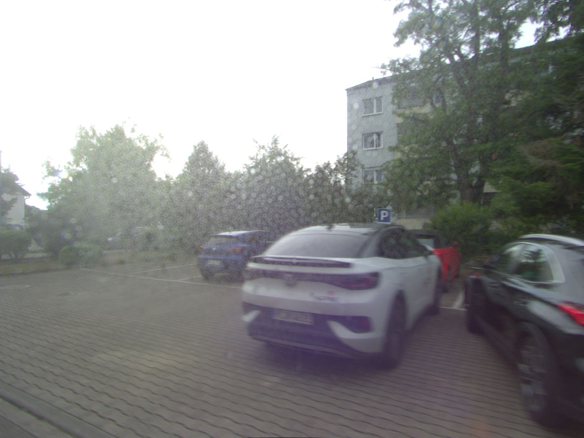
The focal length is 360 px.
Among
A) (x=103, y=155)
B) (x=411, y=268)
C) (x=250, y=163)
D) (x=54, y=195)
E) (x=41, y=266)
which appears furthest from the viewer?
(x=250, y=163)

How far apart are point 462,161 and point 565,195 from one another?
21.5ft

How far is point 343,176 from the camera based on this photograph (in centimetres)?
1447

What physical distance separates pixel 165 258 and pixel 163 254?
0.93 meters

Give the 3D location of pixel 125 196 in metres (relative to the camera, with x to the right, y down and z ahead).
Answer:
(-7.84, -1.03, 16.70)

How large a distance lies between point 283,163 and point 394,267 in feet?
69.9

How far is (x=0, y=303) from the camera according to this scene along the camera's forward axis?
24.3ft

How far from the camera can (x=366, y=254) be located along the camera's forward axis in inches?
152

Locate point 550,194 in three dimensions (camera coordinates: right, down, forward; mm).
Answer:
(7319, -670, 10380)

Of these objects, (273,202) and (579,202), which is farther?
(273,202)

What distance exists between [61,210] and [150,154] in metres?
5.65

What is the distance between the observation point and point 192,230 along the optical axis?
17.7 m

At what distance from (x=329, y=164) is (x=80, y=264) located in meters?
10.3

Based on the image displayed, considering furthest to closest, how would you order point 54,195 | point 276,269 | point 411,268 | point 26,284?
1. point 54,195
2. point 26,284
3. point 411,268
4. point 276,269

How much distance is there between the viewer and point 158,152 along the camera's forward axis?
16342mm

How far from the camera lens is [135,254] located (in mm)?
16566

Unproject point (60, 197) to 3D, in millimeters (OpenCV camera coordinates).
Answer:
(-9927, -876, 15135)

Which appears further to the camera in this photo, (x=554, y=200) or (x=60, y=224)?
(x=60, y=224)

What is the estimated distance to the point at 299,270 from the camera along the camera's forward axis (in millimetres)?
3751

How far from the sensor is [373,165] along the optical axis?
2988 centimetres

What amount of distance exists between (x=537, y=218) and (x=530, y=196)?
80 centimetres

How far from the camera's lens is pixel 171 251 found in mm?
17755

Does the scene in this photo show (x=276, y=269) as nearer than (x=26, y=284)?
Yes
